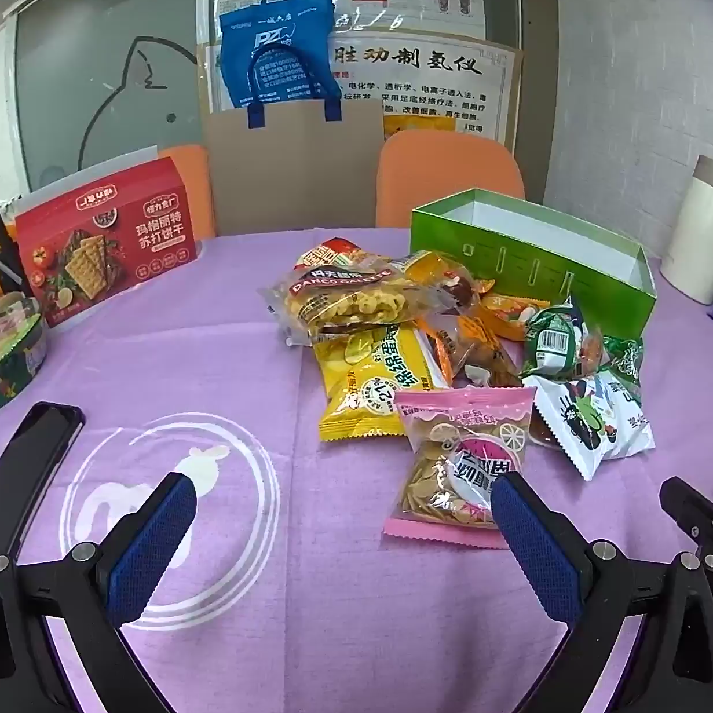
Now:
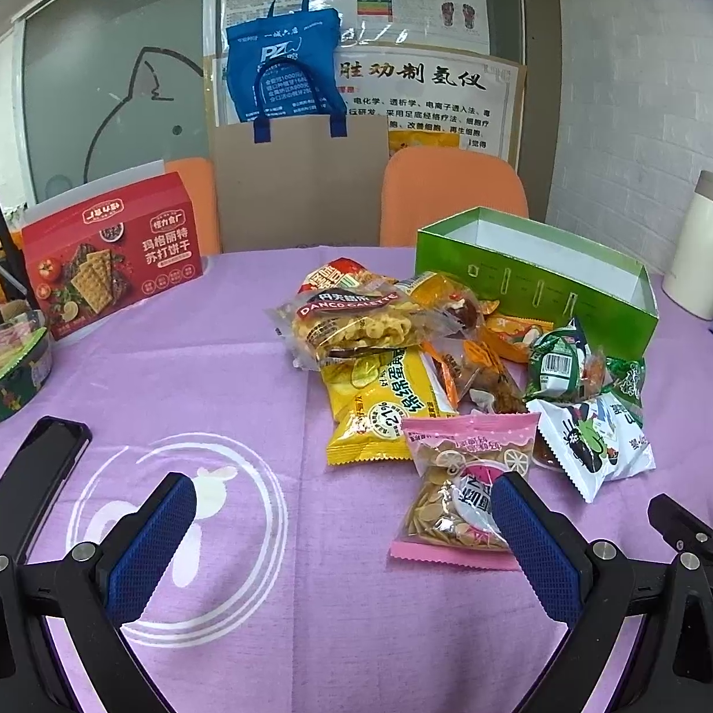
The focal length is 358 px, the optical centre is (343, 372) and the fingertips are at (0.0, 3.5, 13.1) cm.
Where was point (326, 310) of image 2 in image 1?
[318, 287]
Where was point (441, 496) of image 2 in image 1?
[435, 471]
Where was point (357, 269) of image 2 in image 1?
[351, 248]
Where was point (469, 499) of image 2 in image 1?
[465, 474]
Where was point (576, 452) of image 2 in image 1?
[574, 428]
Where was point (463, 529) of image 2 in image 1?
[459, 505]
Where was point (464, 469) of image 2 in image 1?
[458, 444]
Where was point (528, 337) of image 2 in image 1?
[524, 315]
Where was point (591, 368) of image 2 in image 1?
[588, 346]
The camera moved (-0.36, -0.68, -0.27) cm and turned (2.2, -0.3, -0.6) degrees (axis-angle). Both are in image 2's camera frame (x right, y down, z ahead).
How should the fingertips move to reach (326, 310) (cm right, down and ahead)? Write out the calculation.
Match in image 1: (318, 287)
Lens distortion: too large to triangulate
Estimated depth ≈ 24.0 cm
Right of the camera = (x - centre x) × depth / focal length = (326 - 343) × 24.0 / 358 = -1.1 cm
Down from the camera = (y - centre y) × depth / focal length = (310 - 372) × 24.0 / 358 = -4.2 cm
From the fingertips = (right, down, depth) - fingertips = (-1.1, -4.2, 24.0) - (0.0, 3.5, 13.1) = (-1.1, -7.7, 10.9) cm
Would the fingertips close on that exact spot? no
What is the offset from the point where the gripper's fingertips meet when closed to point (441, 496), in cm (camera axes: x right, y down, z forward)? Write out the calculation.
Match in image 1: (435, 471)
Lens distortion: small
With the camera's turn undone = (435, 471) rotated by (-2.2, 0.3, 0.6) degrees = (437, 487)
Parallax in y = 487 - 496 = -9 px, too small to triangulate
Estimated depth ≈ 17.0 cm
Right of the camera ≈ 5.0 cm
Down from the camera ≈ 6.3 cm
From the fingertips = (right, down, depth) - fingertips = (5.0, 6.3, 17.0) - (0.0, 3.5, 13.1) = (5.0, 2.8, 3.9) cm
Would the fingertips close on that exact spot? no
